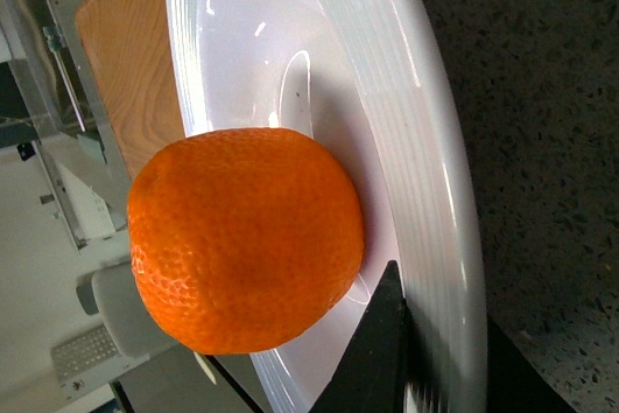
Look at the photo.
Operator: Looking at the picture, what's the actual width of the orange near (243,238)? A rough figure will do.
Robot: 68 mm
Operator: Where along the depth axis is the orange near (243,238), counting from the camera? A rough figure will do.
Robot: 122 mm
